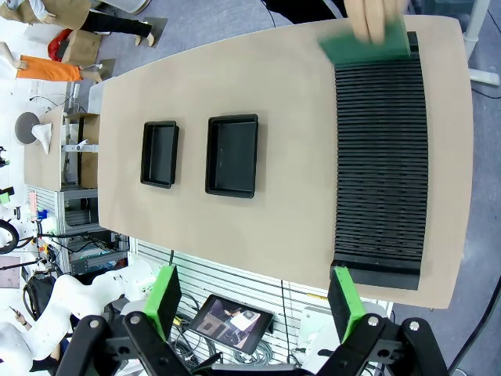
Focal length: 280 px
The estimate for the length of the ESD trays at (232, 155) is 19.1cm.
